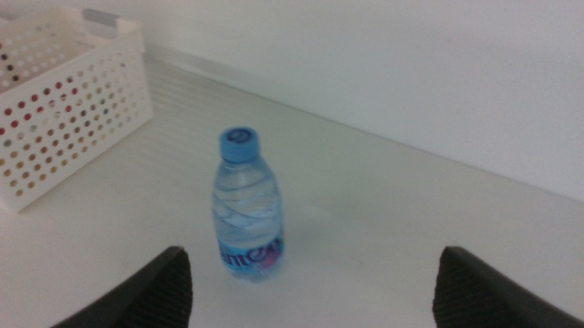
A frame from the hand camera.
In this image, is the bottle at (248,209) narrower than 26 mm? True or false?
False
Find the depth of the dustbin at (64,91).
486 mm or so.
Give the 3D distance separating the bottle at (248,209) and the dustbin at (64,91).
About 297 mm, straight-line.
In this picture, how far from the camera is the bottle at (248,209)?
345 mm, roughly.
